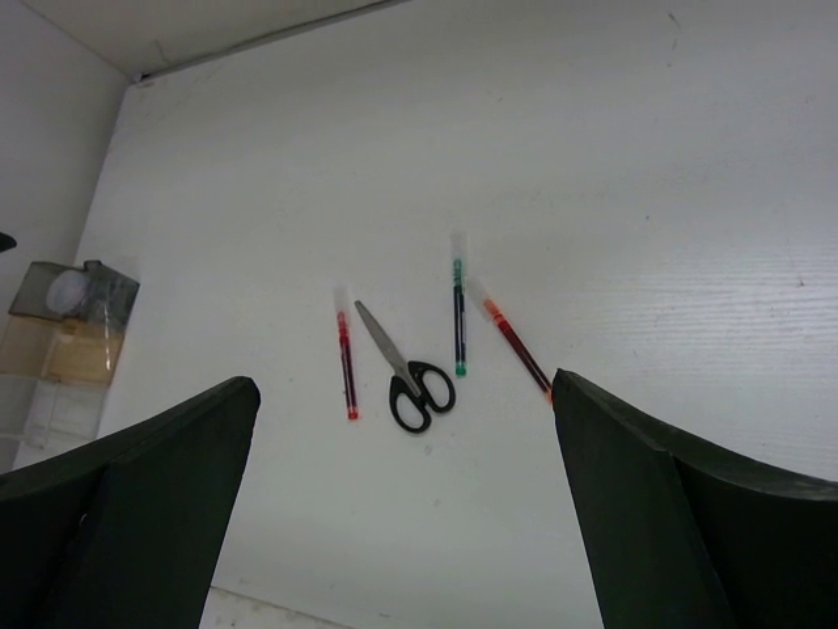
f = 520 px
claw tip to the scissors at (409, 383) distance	0.339 metres
